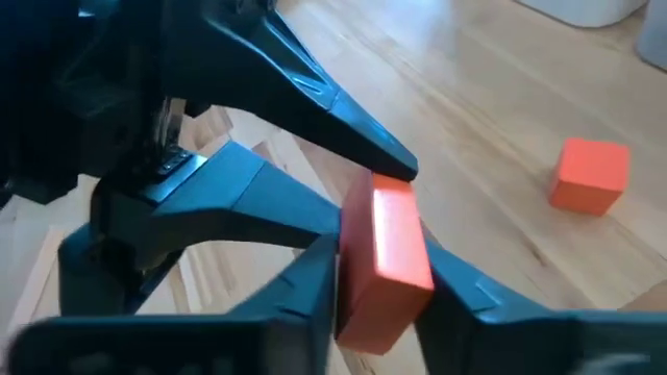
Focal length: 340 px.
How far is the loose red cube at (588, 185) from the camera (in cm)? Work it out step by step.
Physical span ~ 4.1 cm
Edges: (584, 212), (596, 141)
Span in the image = sqrt((596 - 584)**2 + (212 - 141)**2) = 72 px
Distance from the camera = focal length * physical span / span in the image = 340 * 4.1 / 72 = 19.4 cm
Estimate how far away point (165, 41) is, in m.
0.09
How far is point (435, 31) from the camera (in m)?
0.31
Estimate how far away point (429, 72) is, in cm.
29.0
